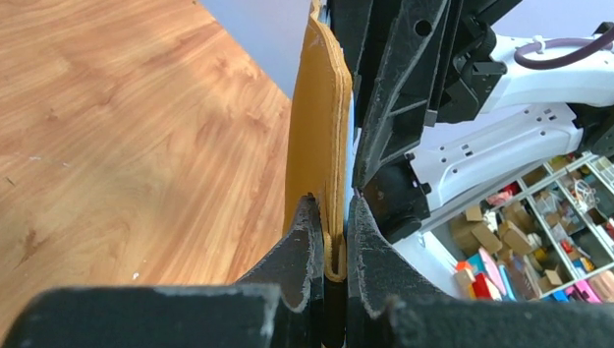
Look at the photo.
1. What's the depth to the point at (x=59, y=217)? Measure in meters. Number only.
0.305
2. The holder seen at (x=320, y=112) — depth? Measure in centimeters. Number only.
12.0
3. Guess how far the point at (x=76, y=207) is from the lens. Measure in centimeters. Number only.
31.8
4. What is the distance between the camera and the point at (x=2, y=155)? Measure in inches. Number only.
11.7
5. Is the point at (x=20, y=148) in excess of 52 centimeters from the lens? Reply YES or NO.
NO
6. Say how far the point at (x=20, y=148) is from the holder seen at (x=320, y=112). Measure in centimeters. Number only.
28.0
